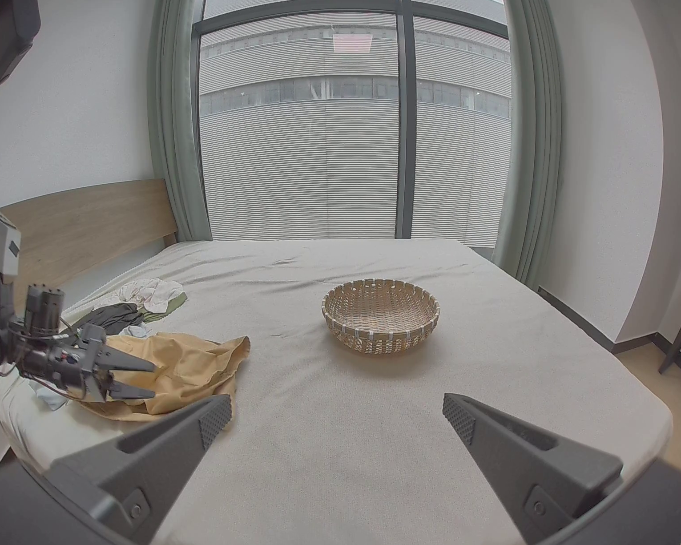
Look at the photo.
- Compute the depth of pixel (461, 151) in camera coordinates. In meters, please. Tell me briefly.
- Around 1.29 m.
- Does the camera see pixel (305, 78) at a greater distance than pixel (191, 330)? Reply YES or NO.
- YES
- Does pixel (387, 240) lie beyond 1 m of the camera? Reply YES or NO.
- YES
- What's the distance to pixel (159, 193) from the camera position? In meters, please. Tell me briefly.
- The camera is 1.26 m from pixel (159, 193).
- Estimate depth: pixel (461, 305). In meters, please. Tell me briefly.
- It's about 0.66 m away.
- Compute the depth of pixel (169, 181) in camera coordinates. In meters, please. Tell me briefly.
- It's roughly 1.29 m from the lens.
- Judging from the image, how far is pixel (461, 151) from pixel (191, 330)? In meters, please. Tell me briefly.
- Just about 1.69 m.
